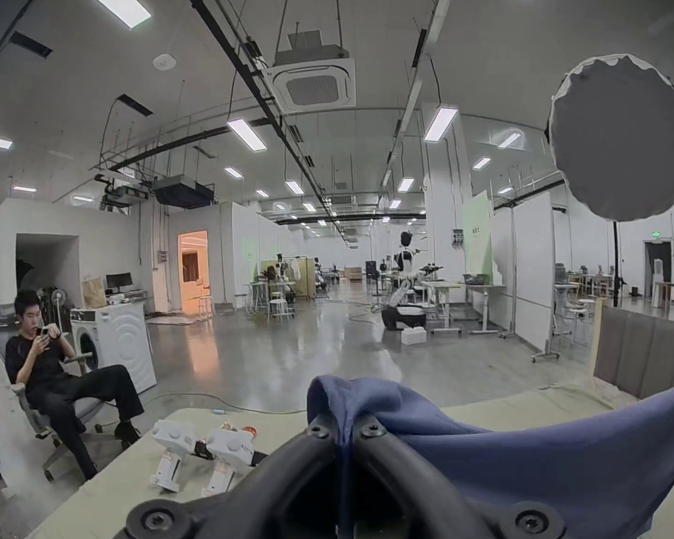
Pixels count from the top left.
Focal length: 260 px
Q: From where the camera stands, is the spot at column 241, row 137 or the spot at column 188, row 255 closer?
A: the spot at column 241, row 137
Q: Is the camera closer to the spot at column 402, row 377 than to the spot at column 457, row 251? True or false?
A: true
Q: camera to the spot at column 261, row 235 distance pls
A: 7.41 meters
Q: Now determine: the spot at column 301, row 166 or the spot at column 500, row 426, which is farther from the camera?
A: the spot at column 301, row 166
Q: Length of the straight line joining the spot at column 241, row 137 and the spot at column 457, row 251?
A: 4.78 meters
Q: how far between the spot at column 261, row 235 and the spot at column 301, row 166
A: 2.38 meters
